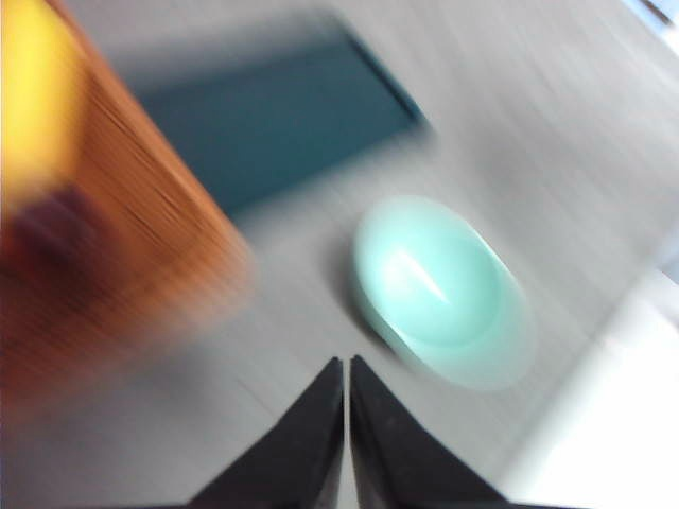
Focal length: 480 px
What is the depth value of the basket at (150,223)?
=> I'd estimate 339 mm.
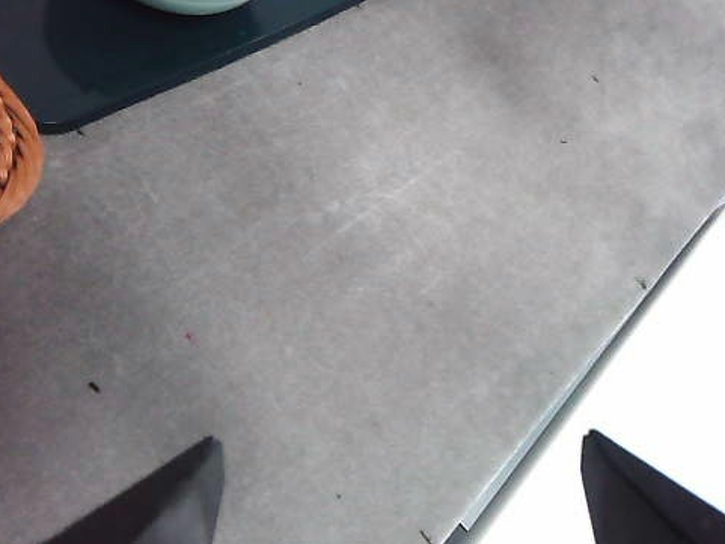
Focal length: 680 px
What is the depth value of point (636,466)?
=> I'd estimate 102 mm.
